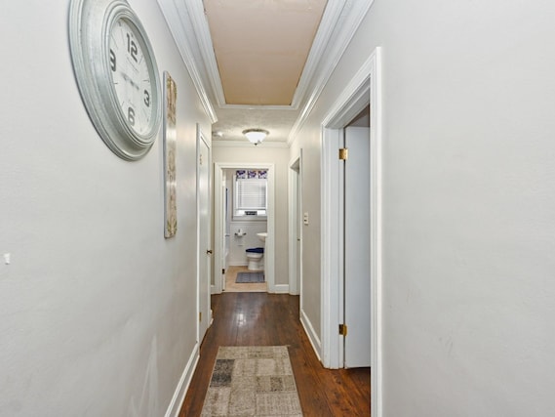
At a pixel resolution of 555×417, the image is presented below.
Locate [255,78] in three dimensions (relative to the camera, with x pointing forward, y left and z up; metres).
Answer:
(2.62, 0.21, 1.18)

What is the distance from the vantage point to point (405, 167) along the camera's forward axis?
117 centimetres

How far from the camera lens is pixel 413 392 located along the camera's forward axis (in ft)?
3.70

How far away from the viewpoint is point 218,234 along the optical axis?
450cm

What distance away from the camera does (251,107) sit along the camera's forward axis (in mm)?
3286

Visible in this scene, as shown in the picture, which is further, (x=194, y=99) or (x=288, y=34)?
(x=194, y=99)

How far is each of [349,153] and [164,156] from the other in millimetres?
1475

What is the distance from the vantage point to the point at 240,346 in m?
2.81

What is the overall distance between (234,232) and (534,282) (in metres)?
6.27

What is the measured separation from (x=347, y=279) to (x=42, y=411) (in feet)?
6.68

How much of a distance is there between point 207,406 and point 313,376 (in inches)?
33.2

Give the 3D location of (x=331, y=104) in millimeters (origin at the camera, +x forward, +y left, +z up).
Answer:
(2225, -404, 789)

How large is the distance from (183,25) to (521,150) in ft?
6.06

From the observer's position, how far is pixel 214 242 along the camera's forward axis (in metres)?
4.50

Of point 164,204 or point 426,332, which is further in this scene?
point 164,204

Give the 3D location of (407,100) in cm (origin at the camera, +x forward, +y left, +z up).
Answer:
(116, -50, 42)

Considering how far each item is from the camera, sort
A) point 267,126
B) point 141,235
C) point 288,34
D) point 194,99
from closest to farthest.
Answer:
point 141,235
point 288,34
point 194,99
point 267,126

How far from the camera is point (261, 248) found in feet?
21.5

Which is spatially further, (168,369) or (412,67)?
(168,369)

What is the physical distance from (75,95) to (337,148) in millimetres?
1946

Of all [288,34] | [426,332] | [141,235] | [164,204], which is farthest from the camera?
[288,34]

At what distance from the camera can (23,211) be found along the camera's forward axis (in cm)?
59

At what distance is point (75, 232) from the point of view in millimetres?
770
